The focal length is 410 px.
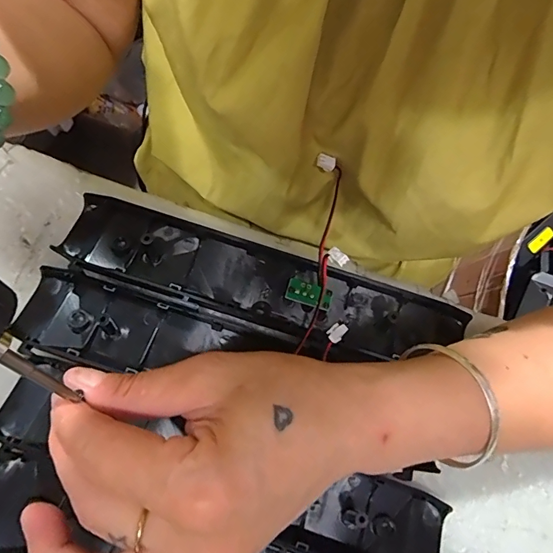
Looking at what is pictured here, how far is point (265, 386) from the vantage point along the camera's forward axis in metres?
0.152

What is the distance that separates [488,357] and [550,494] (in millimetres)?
146

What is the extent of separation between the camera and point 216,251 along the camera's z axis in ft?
0.965

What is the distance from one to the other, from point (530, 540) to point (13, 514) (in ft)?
1.031

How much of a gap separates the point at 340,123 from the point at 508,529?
27.3 centimetres

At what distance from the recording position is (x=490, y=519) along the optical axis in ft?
0.884

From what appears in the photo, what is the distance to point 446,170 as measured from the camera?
18.6cm

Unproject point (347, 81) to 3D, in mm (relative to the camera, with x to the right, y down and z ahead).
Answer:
(30, -84, 172)

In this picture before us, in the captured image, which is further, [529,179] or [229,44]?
[529,179]

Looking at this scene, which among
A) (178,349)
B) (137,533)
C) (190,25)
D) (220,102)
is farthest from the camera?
(178,349)

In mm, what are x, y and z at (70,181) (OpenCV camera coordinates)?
(-147, -68, 297)

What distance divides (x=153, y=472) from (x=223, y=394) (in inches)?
1.30

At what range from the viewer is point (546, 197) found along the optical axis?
0.676 ft

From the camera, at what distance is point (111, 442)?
138mm

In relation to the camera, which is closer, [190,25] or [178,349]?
[190,25]

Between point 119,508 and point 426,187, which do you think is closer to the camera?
point 119,508

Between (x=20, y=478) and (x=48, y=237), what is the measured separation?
0.497 feet

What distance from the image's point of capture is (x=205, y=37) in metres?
0.163

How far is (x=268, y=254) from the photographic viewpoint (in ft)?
0.965

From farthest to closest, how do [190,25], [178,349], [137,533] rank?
[178,349]
[190,25]
[137,533]

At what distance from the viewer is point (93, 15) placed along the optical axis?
0.248 metres

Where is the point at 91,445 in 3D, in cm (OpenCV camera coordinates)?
(-6.0, 5.4, 13.8)

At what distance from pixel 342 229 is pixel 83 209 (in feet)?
0.598
